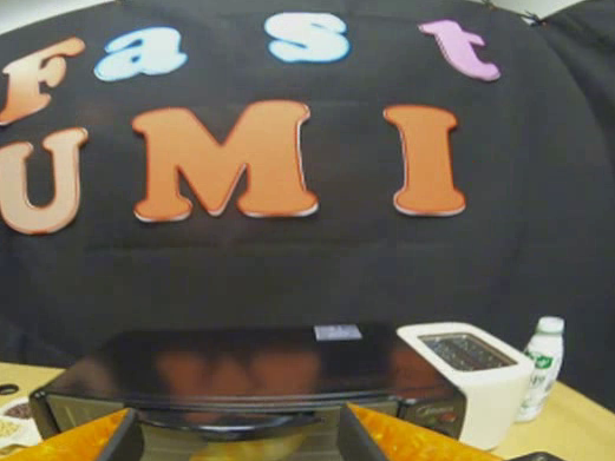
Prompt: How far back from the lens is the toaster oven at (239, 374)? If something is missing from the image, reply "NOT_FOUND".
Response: 31.0 cm

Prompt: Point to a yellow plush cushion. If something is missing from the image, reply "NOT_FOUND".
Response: NOT_FOUND

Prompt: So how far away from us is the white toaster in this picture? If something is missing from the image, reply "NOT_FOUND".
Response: 38.1 cm

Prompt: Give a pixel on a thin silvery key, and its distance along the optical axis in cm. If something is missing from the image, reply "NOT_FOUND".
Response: NOT_FOUND

